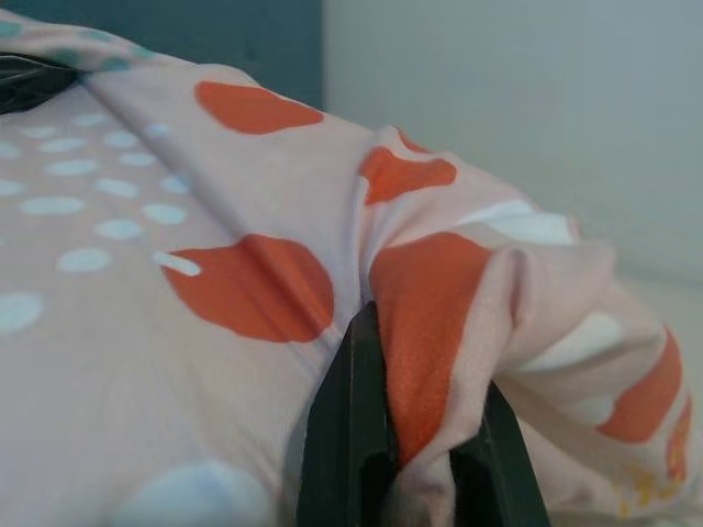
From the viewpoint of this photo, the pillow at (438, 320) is 7 cm away.
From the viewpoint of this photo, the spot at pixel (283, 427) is 8 cm away.
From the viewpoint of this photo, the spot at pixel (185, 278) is 11 cm away.
